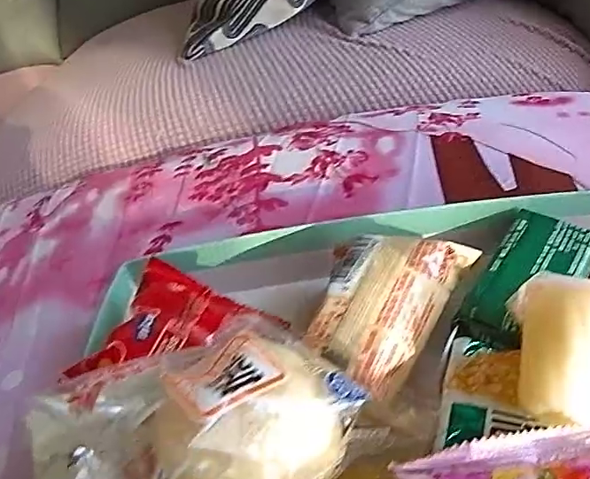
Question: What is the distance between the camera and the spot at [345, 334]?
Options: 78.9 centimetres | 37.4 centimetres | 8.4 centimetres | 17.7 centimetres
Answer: 17.7 centimetres

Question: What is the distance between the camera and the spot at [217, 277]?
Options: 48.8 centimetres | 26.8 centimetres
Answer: 26.8 centimetres

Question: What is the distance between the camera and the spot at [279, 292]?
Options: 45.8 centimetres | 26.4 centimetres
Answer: 26.4 centimetres

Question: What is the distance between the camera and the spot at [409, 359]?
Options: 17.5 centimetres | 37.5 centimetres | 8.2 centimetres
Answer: 17.5 centimetres

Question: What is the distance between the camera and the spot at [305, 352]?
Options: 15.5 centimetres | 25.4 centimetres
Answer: 15.5 centimetres

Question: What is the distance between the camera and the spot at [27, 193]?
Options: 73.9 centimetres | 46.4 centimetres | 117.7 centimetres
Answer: 46.4 centimetres

